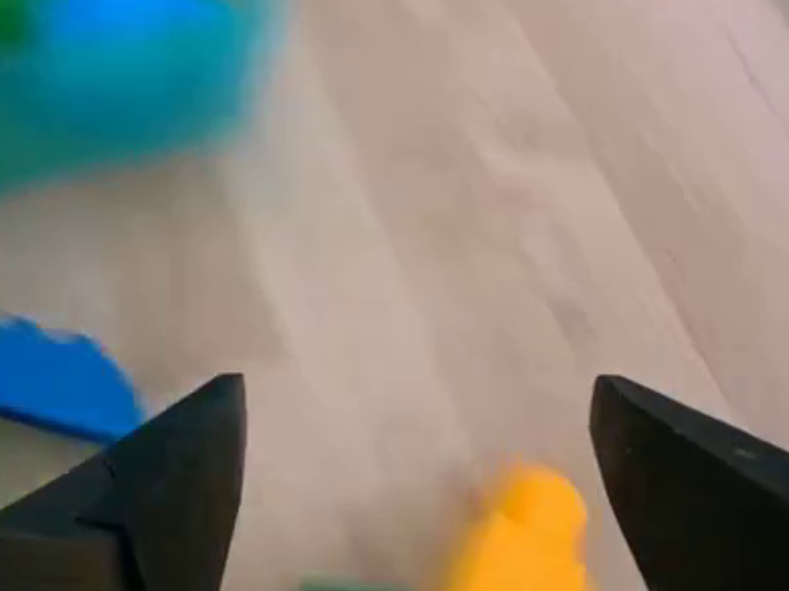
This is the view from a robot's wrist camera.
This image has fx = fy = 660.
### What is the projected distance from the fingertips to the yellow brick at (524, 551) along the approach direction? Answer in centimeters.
3.7

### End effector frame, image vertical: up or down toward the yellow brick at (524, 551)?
down

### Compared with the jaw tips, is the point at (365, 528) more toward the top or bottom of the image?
bottom

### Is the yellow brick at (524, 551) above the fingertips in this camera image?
no

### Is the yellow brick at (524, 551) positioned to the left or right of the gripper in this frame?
right

